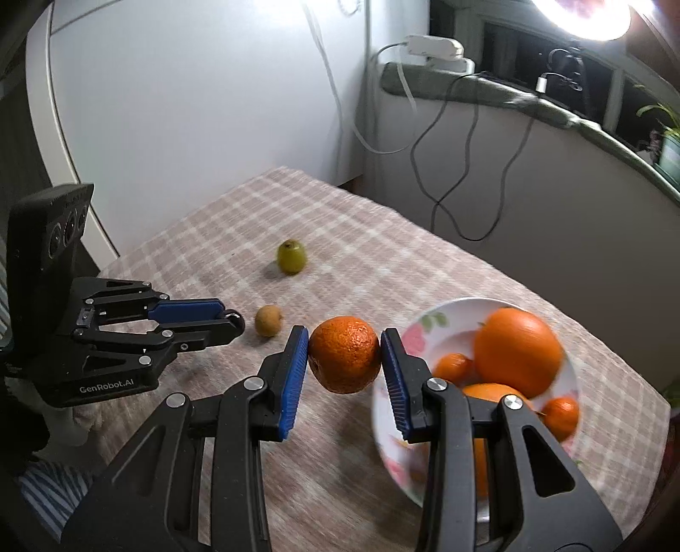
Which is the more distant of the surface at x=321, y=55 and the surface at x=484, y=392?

surface at x=321, y=55

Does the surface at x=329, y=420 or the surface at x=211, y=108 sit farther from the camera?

surface at x=211, y=108

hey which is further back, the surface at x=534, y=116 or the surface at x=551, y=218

surface at x=551, y=218

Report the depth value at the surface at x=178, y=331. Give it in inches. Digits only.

5.4

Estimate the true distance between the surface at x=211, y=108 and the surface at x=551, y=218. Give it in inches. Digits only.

25.6

